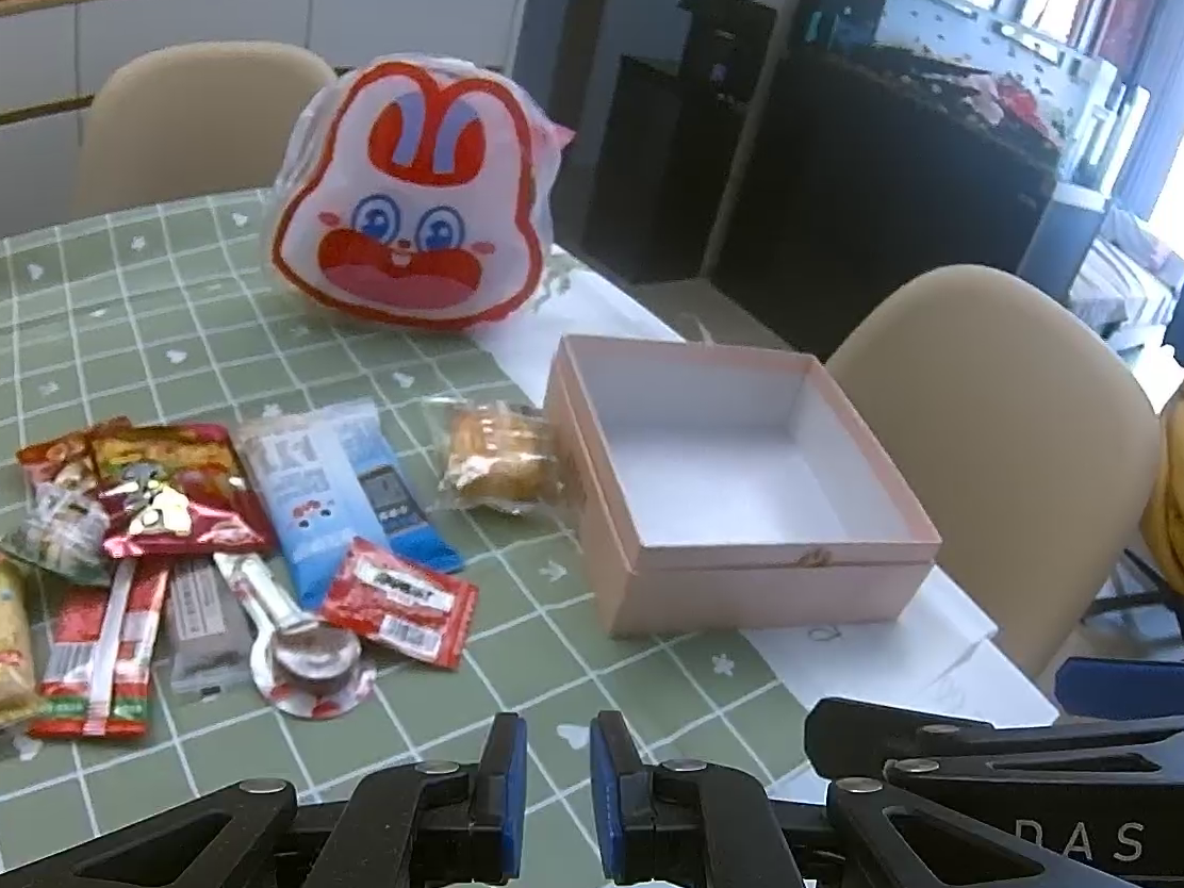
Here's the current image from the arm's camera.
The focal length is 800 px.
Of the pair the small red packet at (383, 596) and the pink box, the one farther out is the pink box.
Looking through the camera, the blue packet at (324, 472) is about 18.1 inches away.
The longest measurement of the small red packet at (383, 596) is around 3.0 inches.
